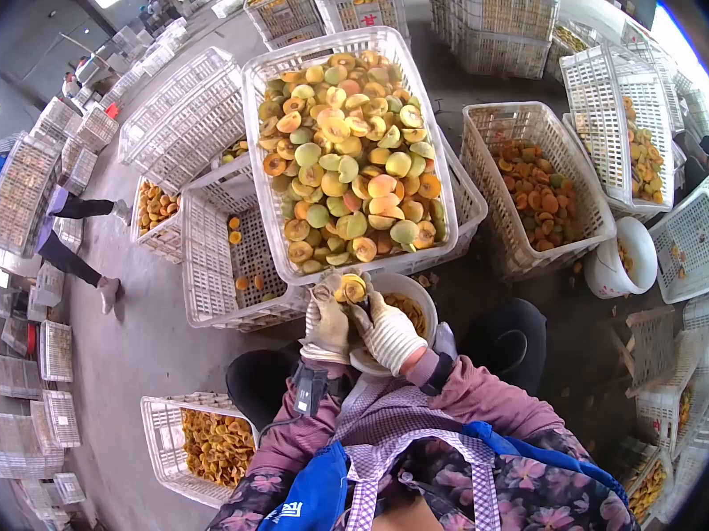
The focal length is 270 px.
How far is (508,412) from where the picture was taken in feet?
0.908

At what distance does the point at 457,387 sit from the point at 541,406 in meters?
0.136

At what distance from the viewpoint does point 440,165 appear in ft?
1.549

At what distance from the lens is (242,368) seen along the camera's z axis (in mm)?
451

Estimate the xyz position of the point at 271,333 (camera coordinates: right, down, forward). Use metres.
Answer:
(-0.328, 0.274, 1.028)

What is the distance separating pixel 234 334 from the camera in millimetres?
971

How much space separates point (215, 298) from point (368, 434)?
695 mm

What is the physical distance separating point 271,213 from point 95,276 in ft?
5.080

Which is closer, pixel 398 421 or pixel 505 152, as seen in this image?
pixel 398 421

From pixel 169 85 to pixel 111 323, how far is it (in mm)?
1374

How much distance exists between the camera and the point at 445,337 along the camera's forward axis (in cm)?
55.8

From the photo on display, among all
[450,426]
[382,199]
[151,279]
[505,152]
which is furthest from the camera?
[151,279]

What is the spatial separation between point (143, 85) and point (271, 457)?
18.040ft

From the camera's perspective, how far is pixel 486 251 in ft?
2.689

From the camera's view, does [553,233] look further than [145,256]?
No

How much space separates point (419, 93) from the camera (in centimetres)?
44.7

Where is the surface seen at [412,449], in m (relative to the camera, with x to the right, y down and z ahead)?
(0.066, 0.199, 0.241)

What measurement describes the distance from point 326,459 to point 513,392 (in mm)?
264

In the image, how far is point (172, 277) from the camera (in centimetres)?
112.9

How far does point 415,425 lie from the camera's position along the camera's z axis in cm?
37.3

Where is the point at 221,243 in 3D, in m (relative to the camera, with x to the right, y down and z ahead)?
(-0.526, -0.090, 0.990)

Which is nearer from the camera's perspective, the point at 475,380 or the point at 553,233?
the point at 475,380

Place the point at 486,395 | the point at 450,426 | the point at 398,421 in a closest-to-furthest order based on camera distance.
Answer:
1. the point at 486,395
2. the point at 450,426
3. the point at 398,421
